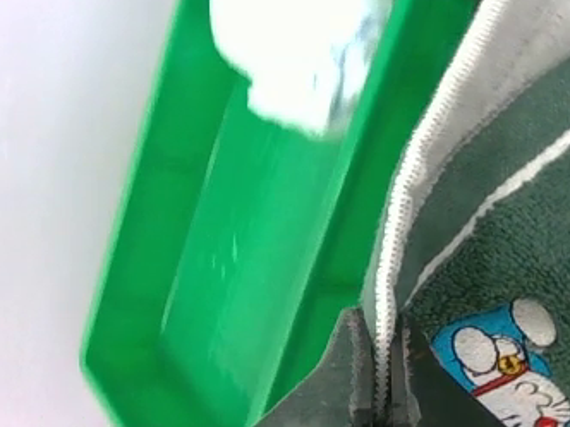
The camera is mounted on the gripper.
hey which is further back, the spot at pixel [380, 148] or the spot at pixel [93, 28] spot at pixel [93, 28]
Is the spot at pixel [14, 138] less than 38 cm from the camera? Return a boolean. false
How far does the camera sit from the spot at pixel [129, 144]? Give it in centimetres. 58.2
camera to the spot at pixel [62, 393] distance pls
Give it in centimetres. 62.8
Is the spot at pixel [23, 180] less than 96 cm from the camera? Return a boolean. true
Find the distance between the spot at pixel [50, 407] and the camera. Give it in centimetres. 62.6
